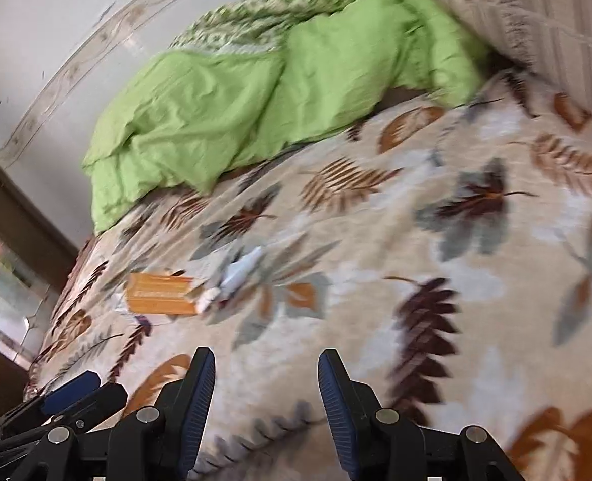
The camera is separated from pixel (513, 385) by 167 millimetres.
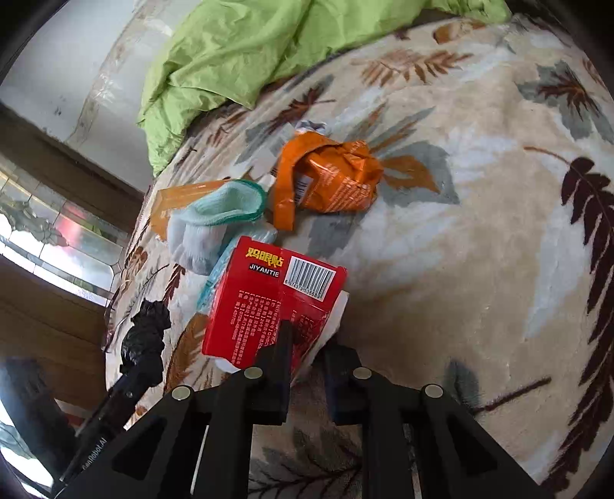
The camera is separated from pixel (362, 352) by 109 millimetres.
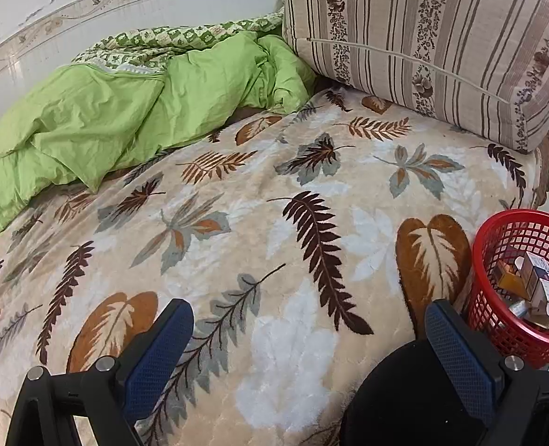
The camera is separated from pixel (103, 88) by 596 millimetres.
